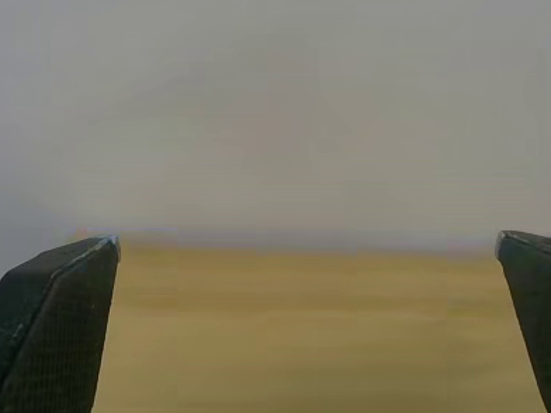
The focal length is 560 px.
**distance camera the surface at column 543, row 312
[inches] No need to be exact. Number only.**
3

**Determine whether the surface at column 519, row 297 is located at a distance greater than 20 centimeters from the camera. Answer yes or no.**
No

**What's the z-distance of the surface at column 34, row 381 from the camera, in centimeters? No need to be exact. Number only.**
6

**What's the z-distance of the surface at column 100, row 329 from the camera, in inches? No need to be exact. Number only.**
3

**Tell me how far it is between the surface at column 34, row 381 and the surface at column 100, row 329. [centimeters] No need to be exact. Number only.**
2

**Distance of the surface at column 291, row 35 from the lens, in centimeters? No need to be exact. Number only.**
22

